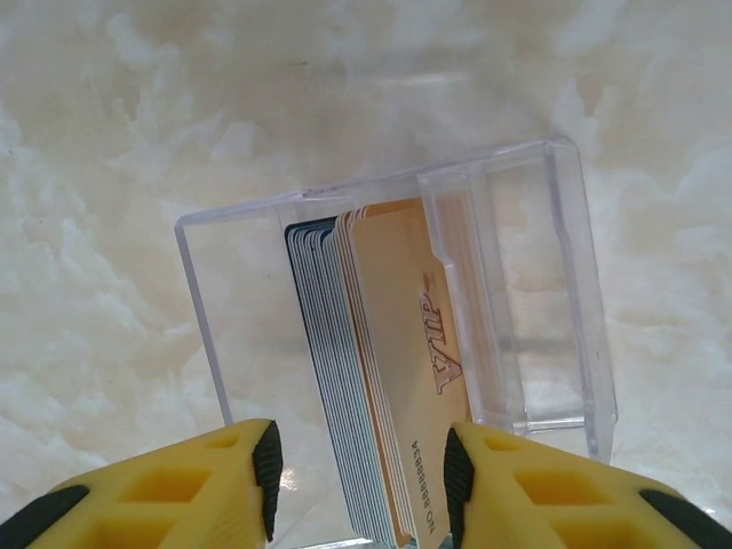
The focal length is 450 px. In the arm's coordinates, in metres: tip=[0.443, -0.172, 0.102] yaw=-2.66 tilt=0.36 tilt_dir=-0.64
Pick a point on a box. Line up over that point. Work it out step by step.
Box: at (517, 254)
Going straight down, the gripper lands at: (372, 411)
Gap right in the image ≈ 0.044 m
Gap up in the image ≈ 0.034 m
Image right, in the arm's axes = (cos(yaw), sin(yaw)) = (cos(-2.66), sin(-2.66)) = (-0.886, -0.463)
Image up, in the arm's axes = (-sin(yaw), cos(yaw)) = (0.463, -0.886)
Move = gap right * image right + gap up * image up = 0.044 * (-0.886, -0.463) + 0.034 * (0.463, -0.886) = (-0.023, -0.050) m
Target = tip + move = (0.443, -0.172) + (-0.023, -0.050) = (0.420, -0.222) m
Length of the move = sqrt((-0.023)^2 + (-0.050)^2) = 0.055 m
Lined up before moving (within 0.02 m)? 0.055 >= 0.02, so no
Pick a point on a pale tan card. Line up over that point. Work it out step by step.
Pale tan card: at (403, 279)
Going straight down, the gripper lands at: (372, 411)
Gap right in the image ≈ 0.006 m
Gap up in the image ≈ 0.031 m
Image right, in the arm's axes = (cos(yaw), sin(yaw)) = (cos(-2.66), sin(-2.66)) = (-0.886, -0.463)
Image up, in the arm's axes = (-sin(yaw), cos(yaw)) = (0.463, -0.886)
Move = gap right * image right + gap up * image up = 0.006 * (-0.886, -0.463) + 0.031 * (0.463, -0.886) = (0.009, -0.030) m
Target = tip + move = (0.443, -0.172) + (0.009, -0.030) = (0.452, -0.202) m
Length of the move = sqrt(0.009^2 + (-0.030)^2) = 0.031 m
Lined up before moving (within 0.02 m)? 0.031 >= 0.02, so no
